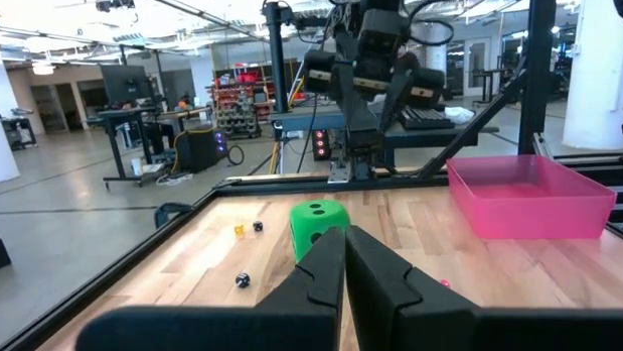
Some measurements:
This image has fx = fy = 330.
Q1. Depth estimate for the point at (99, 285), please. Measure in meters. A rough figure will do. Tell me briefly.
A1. 0.5 m.

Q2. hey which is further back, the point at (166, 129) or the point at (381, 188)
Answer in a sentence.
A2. The point at (166, 129), it's more distant.

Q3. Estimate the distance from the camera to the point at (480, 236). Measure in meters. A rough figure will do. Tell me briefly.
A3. Close to 0.5 m.

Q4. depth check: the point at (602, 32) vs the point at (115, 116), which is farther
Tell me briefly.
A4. The point at (115, 116), by depth.

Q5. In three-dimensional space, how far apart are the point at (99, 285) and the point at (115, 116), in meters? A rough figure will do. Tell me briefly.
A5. Looks like 4.0 m.

